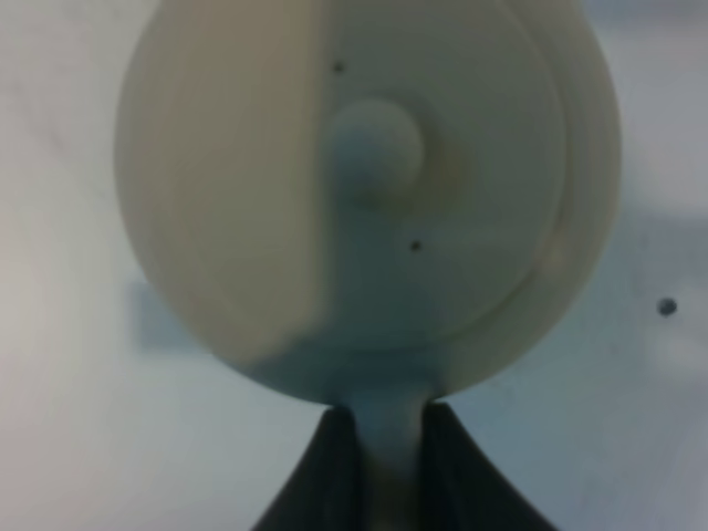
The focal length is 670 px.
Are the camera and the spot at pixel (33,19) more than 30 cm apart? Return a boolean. False
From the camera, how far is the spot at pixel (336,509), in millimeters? 85
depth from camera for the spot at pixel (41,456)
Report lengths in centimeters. 20
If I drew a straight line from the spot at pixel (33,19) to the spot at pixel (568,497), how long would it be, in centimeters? 23
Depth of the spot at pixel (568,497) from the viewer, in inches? 9
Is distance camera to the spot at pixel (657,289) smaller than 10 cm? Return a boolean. False
